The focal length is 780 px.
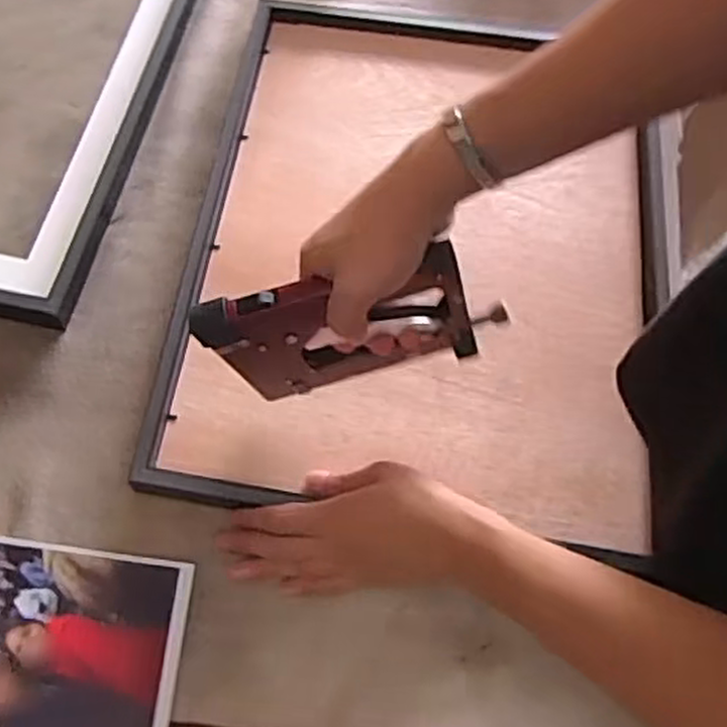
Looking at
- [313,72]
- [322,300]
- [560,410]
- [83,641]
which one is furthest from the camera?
[313,72]

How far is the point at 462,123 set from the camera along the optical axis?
0.404 metres

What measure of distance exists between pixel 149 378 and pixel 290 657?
224mm

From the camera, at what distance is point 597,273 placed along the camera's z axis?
0.670 metres

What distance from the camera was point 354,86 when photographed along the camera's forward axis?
2.380ft

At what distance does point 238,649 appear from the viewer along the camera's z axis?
1.750ft

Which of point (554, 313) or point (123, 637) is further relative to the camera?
point (554, 313)

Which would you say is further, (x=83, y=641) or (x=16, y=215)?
(x=16, y=215)

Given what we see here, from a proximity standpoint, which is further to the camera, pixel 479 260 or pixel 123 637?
pixel 479 260

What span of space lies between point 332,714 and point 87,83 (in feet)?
1.918

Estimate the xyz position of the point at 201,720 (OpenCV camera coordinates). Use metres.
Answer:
(-0.107, 0.231, 0.516)

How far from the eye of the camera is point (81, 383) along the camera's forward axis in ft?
1.922

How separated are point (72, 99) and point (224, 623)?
0.499 metres

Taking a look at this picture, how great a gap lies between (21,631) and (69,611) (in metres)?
0.034

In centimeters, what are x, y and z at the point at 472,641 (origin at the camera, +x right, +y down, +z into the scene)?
(7.1, 18.7, 55.7)

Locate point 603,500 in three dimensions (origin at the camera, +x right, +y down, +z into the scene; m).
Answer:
(0.167, 0.095, 0.585)

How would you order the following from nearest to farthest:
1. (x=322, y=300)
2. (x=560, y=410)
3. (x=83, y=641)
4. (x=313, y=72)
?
(x=322, y=300) → (x=83, y=641) → (x=560, y=410) → (x=313, y=72)

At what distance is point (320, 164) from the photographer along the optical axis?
0.680m

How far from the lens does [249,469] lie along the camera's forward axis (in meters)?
0.565

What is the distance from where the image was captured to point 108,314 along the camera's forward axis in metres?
0.612

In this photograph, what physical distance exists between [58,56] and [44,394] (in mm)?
367

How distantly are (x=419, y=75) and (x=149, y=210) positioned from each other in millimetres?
287

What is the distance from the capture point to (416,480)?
20.60 inches
